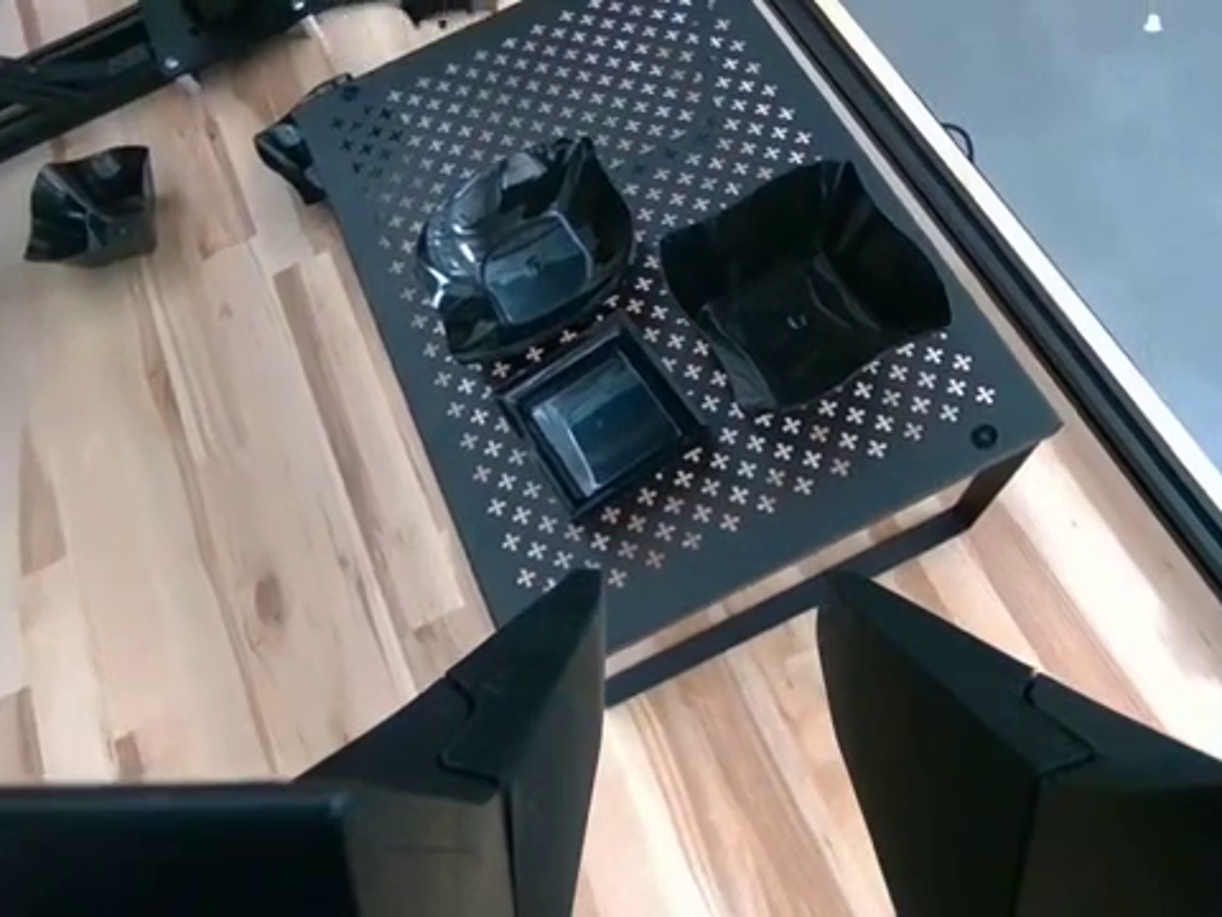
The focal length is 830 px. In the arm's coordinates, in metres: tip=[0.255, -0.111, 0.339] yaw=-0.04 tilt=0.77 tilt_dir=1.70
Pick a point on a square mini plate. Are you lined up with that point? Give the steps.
Square mini plate: pixel (604, 419)
Spot straight below the gripper: (776, 753)
Offset right in the image ≈ -0.058 m
Offset up in the image ≈ 0.117 m
Image right, in the arm's axes = (cos(yaw), sin(yaw)) = (cos(-0.04), sin(-0.04)) = (0.999, -0.040)
Image up, in the arm's axes = (-sin(yaw), cos(yaw)) = (0.040, 0.999)
Move = offset right · image right + offset up · image up = -0.058 · (0.999, -0.040) + 0.117 · (0.040, 0.999) = (-0.053, 0.119) m
Goal = tip + move = (0.255, -0.111) + (-0.053, 0.119) = (0.202, 0.008) m
Distance to move = √((-0.053)² + 0.119²) = 0.130 m
Lined up (within 0.02 m)? 0.130 ≥ 0.02, so no
